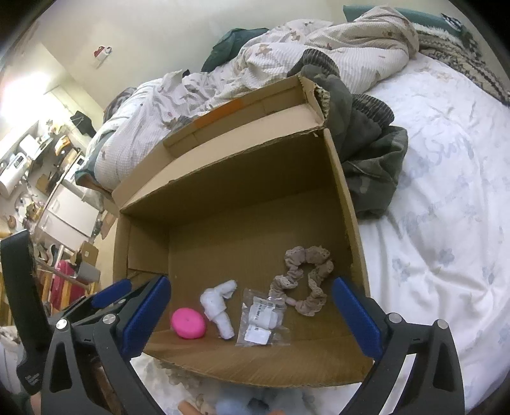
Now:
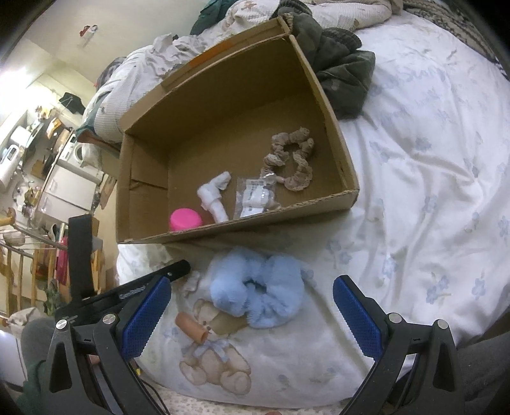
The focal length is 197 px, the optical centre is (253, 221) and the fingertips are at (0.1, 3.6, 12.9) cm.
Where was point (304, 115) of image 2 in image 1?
[326, 220]
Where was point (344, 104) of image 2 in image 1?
[370, 208]
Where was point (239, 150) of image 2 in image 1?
[248, 255]
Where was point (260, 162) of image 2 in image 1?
[271, 274]
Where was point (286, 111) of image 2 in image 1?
[304, 213]
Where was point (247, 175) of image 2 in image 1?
[255, 287]
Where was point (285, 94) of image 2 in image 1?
[306, 188]
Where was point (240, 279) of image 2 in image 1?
[244, 407]
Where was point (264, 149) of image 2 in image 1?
[276, 259]
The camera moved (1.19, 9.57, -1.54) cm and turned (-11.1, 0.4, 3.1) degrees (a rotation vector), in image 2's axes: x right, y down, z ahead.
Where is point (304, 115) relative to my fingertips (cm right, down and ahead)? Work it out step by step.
Same point in image 1: (326, 220)
Lens distortion: too large to triangulate
Depth ≈ 22.7 cm
Right of the camera ≈ 6.8 cm
Down from the camera ≈ -14.0 cm
Offset = (right, down, depth) - fingertips = (6.8, -14.0, 22.7) - (0.1, 3.6, 12.9) = (6.7, -17.6, 9.8) cm
Would closing now pinch that exact spot? no
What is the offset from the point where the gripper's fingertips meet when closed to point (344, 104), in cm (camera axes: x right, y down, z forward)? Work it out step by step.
Same point in image 1: (370, 208)
Lens distortion: too large to triangulate
Depth ≈ 21.1 cm
Right of the camera ≈ 12.3 cm
Down from the camera ≈ -15.8 cm
Offset = (right, down, depth) - fingertips = (12.3, -15.8, 21.1) - (0.1, 3.6, 12.9) = (12.2, -19.4, 8.2) cm
Would closing now pinch that exact spot? no
